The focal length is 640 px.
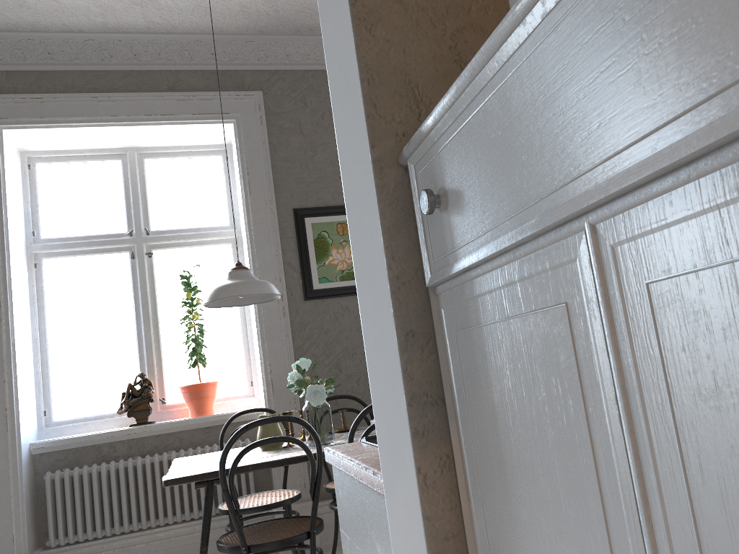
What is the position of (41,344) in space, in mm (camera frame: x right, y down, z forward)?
(-2245, 426, 4035)

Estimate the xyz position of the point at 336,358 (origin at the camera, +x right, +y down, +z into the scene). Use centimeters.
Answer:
(-39, 53, 413)

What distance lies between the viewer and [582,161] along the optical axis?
1.42ft

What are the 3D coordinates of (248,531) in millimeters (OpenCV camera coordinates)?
(-629, 1078, 2708)

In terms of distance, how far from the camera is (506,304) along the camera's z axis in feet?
1.89

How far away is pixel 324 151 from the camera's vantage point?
4.36 m

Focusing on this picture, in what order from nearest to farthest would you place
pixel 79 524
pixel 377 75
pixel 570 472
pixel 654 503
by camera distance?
pixel 654 503, pixel 570 472, pixel 377 75, pixel 79 524

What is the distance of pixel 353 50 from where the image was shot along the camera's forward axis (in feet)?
2.70

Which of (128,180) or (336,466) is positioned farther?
(128,180)

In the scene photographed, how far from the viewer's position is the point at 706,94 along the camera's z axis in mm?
324

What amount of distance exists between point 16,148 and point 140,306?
1.27m

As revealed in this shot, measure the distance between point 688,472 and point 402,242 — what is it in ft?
1.53

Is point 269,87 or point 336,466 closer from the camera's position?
point 336,466

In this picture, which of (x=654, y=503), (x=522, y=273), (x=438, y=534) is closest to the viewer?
(x=654, y=503)

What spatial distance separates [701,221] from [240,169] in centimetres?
407

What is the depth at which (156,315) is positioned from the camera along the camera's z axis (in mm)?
4252

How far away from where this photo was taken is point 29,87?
3.91m

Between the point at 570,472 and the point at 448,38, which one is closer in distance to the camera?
the point at 570,472

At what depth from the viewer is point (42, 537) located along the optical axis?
3703 mm

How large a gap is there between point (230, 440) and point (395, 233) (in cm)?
184

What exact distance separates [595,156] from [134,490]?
4003 millimetres

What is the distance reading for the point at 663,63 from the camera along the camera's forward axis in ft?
1.15

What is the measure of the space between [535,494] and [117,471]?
12.8 ft
